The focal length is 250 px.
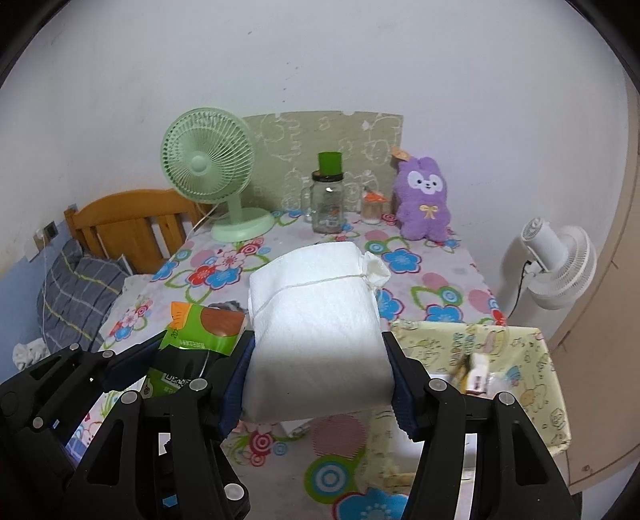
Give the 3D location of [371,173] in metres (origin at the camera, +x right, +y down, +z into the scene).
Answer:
(0.144, -0.270, 0.611)

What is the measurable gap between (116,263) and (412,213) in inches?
43.92

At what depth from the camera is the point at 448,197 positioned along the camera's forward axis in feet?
2.009

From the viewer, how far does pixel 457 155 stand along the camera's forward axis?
0.533m

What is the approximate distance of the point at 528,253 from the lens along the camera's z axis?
0.660m

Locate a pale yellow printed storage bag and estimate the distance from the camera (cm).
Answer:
[520, 352], 21.4 cm

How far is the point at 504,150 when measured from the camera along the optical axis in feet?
1.591

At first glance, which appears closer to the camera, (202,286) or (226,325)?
(226,325)

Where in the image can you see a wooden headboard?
(132, 220)

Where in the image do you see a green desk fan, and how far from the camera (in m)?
(211, 168), 0.419 m

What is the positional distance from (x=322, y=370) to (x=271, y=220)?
0.573m

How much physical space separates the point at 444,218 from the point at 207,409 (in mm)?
590

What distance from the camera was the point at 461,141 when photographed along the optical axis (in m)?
0.507

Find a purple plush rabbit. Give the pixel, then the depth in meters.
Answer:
[423, 199], 0.512 meters

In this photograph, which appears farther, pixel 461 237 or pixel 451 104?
pixel 461 237

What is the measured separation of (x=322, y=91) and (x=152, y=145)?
0.559 m

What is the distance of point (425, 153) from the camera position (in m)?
0.551

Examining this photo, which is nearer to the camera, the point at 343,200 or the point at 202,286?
the point at 202,286

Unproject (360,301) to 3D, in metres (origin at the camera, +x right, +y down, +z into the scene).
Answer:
(0.019, 0.012, 0.109)

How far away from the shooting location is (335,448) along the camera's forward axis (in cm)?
21.5

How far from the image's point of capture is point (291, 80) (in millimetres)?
475

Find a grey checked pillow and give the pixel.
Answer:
[76,288]

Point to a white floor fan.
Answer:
[556,260]
